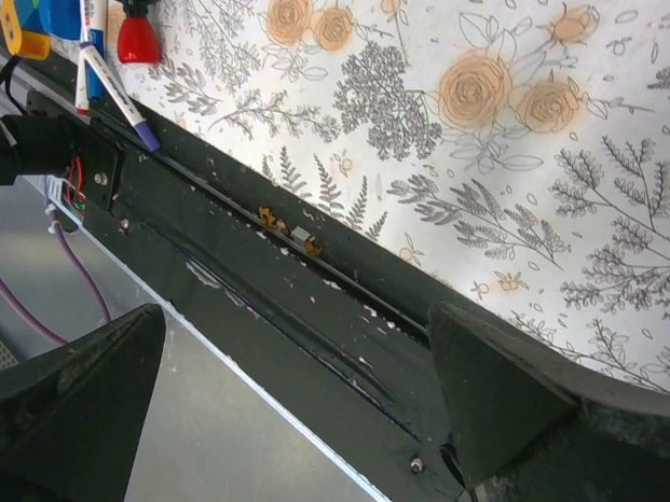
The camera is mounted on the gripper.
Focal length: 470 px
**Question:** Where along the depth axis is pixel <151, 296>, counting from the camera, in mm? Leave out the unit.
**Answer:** 457

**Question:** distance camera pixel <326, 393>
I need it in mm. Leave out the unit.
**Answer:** 353

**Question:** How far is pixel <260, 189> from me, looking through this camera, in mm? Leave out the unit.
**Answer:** 389

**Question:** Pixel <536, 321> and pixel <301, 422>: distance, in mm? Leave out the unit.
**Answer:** 198

